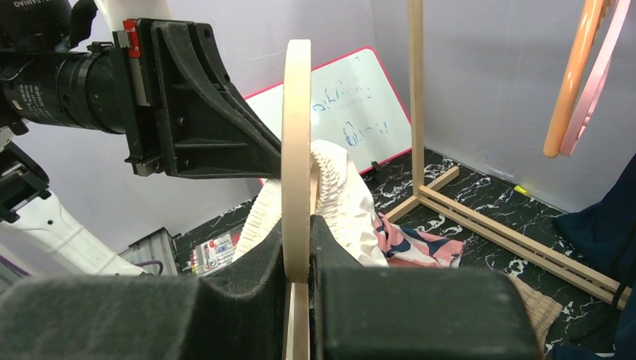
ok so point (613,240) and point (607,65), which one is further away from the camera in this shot Point (613,240).
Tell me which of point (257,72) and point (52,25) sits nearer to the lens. Point (52,25).
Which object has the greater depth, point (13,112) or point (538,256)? Point (538,256).
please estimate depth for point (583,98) 221mm.
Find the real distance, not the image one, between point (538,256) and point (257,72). 713mm.
